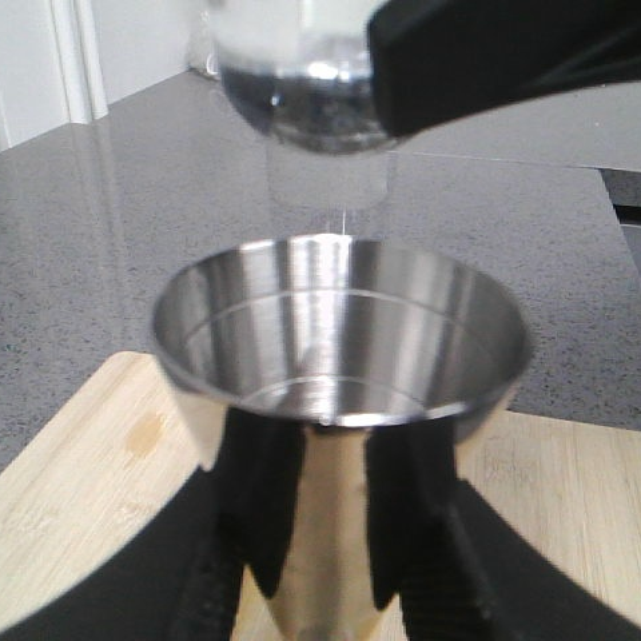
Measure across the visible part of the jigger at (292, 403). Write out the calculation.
Real size ≈ 4.1 cm
Opposite edges: (153, 325), (452, 493)
Size in the image = √((452 − 153)² + (493 − 325)²) = 343 px
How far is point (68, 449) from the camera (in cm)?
29.0
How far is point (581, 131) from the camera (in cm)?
83.3
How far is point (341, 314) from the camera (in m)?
0.105
